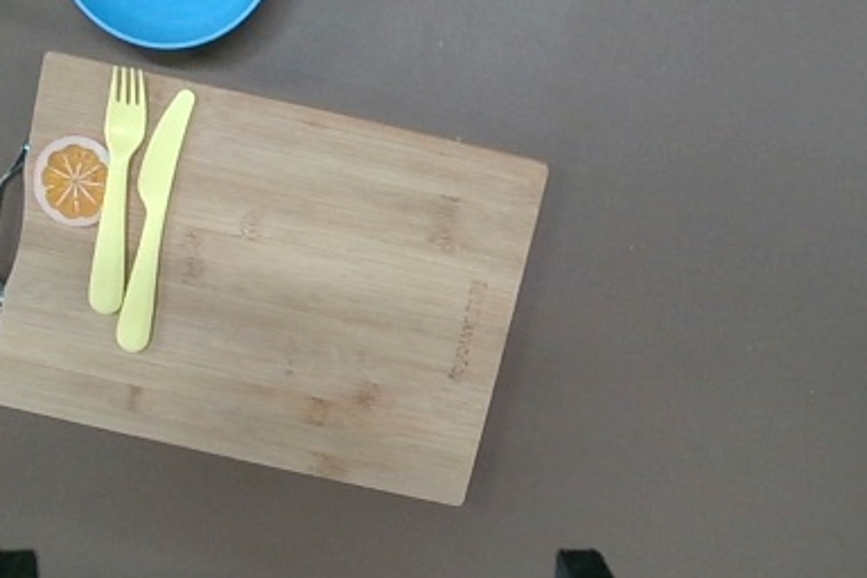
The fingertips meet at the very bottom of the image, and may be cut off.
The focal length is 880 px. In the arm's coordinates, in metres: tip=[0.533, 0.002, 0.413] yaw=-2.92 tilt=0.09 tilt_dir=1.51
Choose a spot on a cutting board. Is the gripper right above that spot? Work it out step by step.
Cutting board: pixel (344, 256)
Spot straight below the gripper: (355, 227)
Offset right in the image ≈ -0.007 m
Offset up in the image ≈ -0.019 m
Image right, in the arm's axes = (cos(yaw), sin(yaw)) = (cos(-2.92), sin(-2.92)) = (-0.976, -0.220)
Image up, in the arm's axes = (-sin(yaw), cos(yaw)) = (0.220, -0.976)
Move = offset right × image right + offset up × image up = -0.007 × (-0.976, -0.220) + (-0.019) × (0.220, -0.976) = (0.003, 0.020) m
Goal = tip + move = (0.533, 0.002) + (0.003, 0.020) = (0.536, 0.022) m
Length of the move = √(0.003² + 0.020²) = 0.02022 m
Lined up (within 0.02 m)? 0.02022 ≥ 0.02, so no
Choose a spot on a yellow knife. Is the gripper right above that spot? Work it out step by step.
Yellow knife: pixel (159, 165)
Spot straight below the gripper: (355, 227)
Offset right in the image ≈ -0.124 m
Offset up in the image ≈ 0.041 m
Image right, in the arm's axes = (cos(yaw), sin(yaw)) = (cos(-2.92), sin(-2.92)) = (-0.976, -0.220)
Image up, in the arm's axes = (-sin(yaw), cos(yaw)) = (0.220, -0.976)
Move = offset right × image right + offset up × image up = -0.124 × (-0.976, -0.220) + 0.041 × (0.220, -0.976) = (0.130, -0.013) m
Goal = tip + move = (0.533, 0.002) + (0.130, -0.013) = (0.663, -0.011) m
Length of the move = √(0.130² + (-0.013)²) = 0.131 m
Lined up (within 0.02 m)? 0.131 ≥ 0.02, so no
